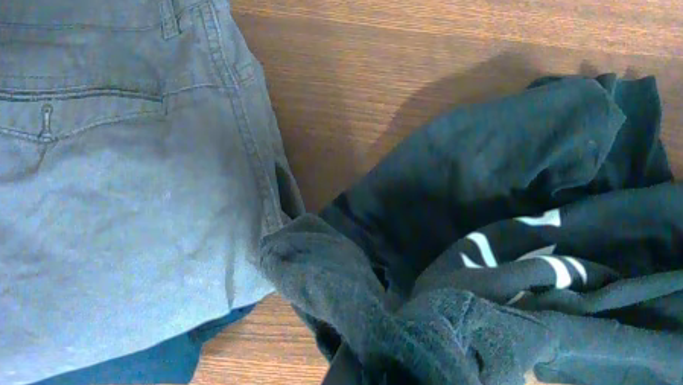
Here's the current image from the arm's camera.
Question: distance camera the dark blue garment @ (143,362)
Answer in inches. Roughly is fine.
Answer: 13

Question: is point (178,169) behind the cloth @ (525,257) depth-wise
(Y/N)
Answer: N

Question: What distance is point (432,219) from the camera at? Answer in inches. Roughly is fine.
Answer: 15

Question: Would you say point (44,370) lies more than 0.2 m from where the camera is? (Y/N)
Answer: Y

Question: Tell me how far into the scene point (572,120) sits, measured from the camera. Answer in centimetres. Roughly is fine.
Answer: 37

